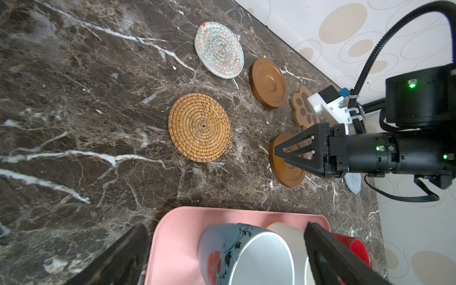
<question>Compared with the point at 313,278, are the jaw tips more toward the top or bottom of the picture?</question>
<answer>The jaw tips are closer to the top edge than the point at 313,278.</answer>
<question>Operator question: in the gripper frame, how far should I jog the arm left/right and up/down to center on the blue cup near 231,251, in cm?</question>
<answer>Move the gripper 0.6cm to the right and 6.0cm down.</answer>
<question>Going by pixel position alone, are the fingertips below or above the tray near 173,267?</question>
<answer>The fingertips appear above the tray near 173,267 in the image.</answer>
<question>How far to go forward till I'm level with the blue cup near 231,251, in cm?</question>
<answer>2.7cm from the fingertips.</answer>
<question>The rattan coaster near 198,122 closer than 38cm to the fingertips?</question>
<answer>Yep</answer>
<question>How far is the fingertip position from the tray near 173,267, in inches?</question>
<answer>Approximately 6.2in.</answer>
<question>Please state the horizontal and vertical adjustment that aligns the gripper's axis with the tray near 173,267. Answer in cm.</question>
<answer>The sideways and vertical offset from the gripper's axis to the tray near 173,267 is 6.5cm to the left and 13.4cm down.</answer>
